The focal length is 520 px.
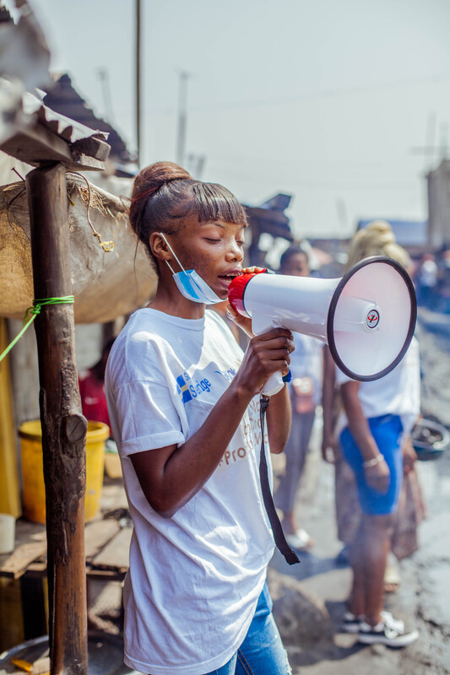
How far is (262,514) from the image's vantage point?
1.50 m

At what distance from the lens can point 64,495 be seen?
4.59 ft

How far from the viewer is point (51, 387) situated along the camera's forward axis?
1384mm

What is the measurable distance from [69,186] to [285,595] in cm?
299

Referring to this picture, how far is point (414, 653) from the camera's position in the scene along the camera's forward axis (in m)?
2.99

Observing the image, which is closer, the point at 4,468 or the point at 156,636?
the point at 156,636

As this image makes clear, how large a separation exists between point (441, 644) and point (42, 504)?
7.95ft

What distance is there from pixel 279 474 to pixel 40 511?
9.42 feet

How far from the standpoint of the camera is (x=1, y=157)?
2.09m

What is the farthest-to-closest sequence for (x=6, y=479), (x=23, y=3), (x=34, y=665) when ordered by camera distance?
(x=6, y=479), (x=34, y=665), (x=23, y=3)

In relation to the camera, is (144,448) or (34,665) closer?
(144,448)

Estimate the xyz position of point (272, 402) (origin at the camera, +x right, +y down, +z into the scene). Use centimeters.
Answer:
(15, 21, 166)

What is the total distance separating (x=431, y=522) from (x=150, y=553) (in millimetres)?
3887

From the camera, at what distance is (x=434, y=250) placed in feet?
95.3

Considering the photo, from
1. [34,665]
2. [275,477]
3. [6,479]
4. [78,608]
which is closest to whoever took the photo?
[78,608]

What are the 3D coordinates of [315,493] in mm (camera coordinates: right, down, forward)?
(950, 1639, 5504)

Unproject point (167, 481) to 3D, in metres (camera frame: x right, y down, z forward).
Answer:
(-0.14, 0.34, 1.23)

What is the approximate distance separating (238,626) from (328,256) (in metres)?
20.5

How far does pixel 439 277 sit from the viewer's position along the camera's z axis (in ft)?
67.7

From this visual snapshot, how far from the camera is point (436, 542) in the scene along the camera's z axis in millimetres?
4195

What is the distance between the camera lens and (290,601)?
340cm

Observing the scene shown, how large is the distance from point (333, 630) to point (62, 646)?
232 cm

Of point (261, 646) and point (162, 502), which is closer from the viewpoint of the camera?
point (162, 502)
